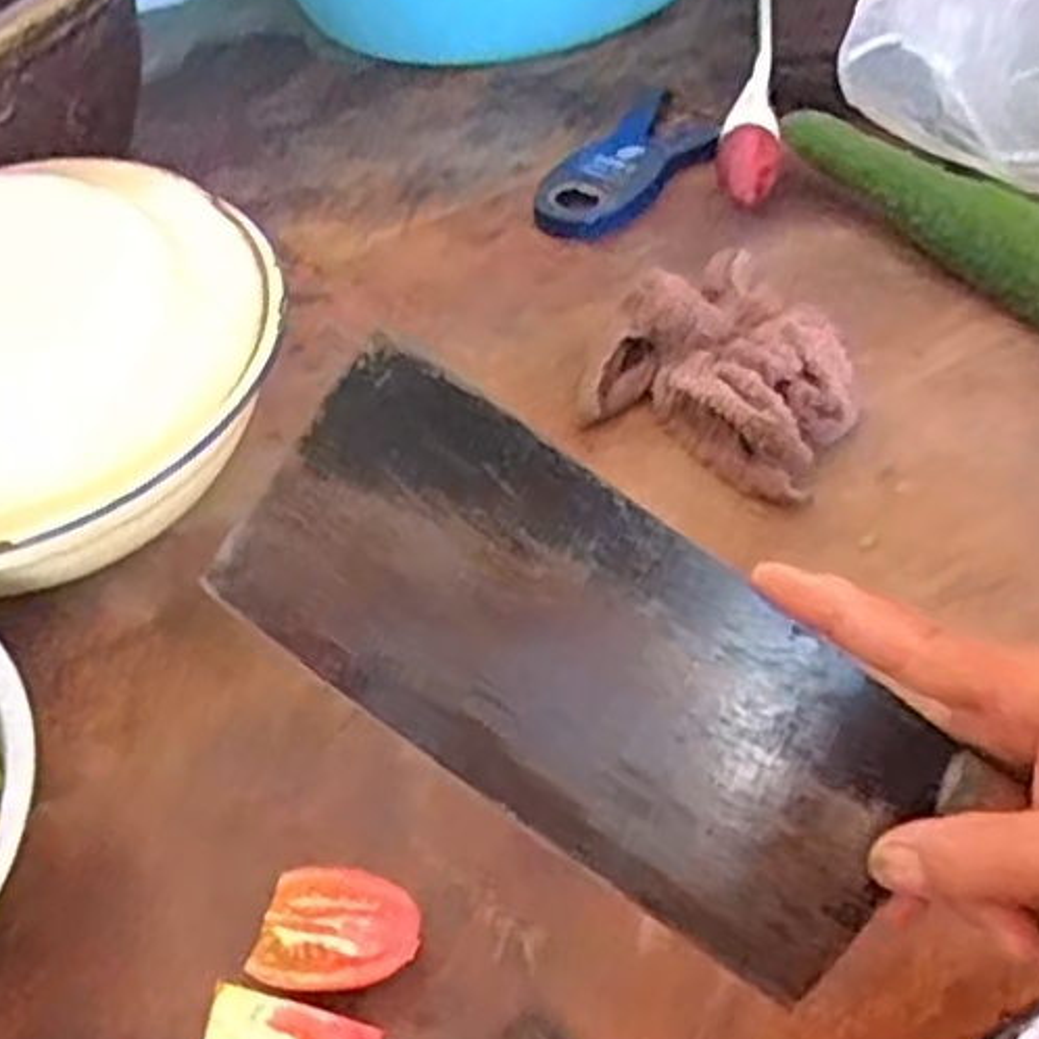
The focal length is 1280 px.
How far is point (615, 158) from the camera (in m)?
0.727
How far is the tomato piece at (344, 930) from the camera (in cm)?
44.2
